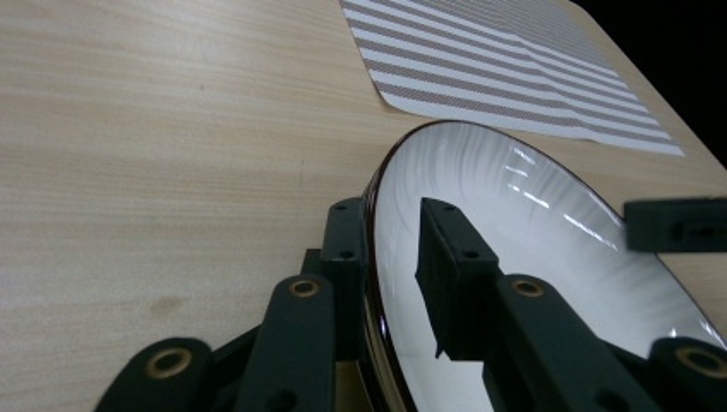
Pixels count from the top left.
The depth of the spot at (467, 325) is 7.8 centimetres.
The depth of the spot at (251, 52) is 20.6 centimetres.
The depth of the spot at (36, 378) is 9.9 centimetres.
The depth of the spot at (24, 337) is 10.2 centimetres.
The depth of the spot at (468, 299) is 7.7 centimetres.
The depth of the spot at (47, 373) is 10.0 centimetres.
